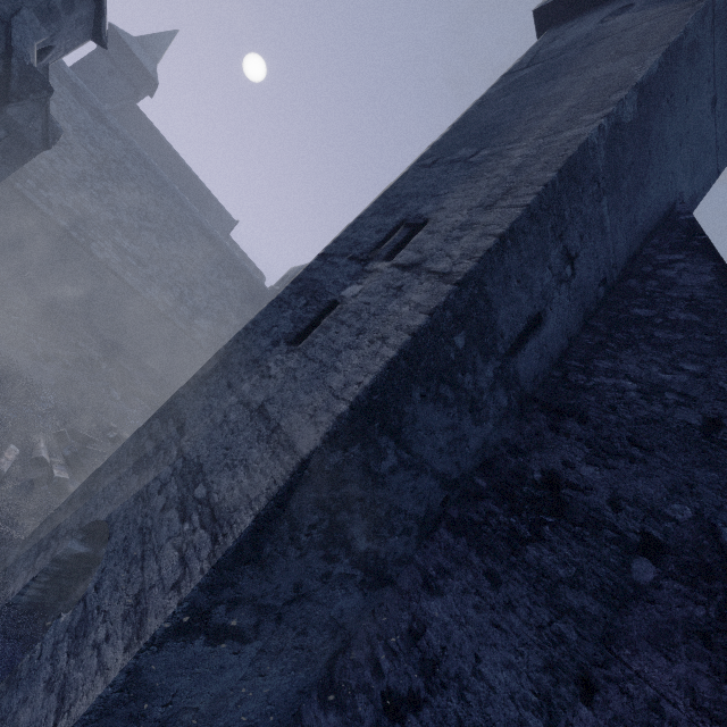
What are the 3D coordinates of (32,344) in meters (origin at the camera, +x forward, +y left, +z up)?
(11.30, 10.29, 0.58)

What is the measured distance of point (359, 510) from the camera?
3814 millimetres

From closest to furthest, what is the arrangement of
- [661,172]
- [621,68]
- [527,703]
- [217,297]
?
[527,703] → [621,68] → [661,172] → [217,297]

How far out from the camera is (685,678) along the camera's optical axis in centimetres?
262

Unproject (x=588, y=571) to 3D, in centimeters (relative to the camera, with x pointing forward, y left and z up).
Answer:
(364, -226, -209)

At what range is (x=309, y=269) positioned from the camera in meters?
6.05

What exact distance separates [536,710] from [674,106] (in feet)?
24.5

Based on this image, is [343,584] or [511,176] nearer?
[343,584]

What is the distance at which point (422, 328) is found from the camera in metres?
3.56

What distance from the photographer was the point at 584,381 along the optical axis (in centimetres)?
495

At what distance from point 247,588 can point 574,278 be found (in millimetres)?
5269

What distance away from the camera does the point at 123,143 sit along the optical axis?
2167 cm

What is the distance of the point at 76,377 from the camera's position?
12.1m

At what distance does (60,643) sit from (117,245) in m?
20.5

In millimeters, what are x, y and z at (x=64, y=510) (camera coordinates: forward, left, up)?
(5086, 4188, -2058)

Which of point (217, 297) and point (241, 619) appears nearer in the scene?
point (241, 619)

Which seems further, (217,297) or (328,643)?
(217,297)

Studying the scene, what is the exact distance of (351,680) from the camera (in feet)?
13.5

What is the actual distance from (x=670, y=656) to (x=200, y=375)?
6001 mm

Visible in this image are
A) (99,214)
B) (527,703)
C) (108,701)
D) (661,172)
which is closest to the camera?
(108,701)

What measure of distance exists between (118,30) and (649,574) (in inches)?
1687

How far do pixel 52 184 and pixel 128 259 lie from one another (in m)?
4.21

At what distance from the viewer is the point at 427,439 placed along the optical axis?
13.5ft
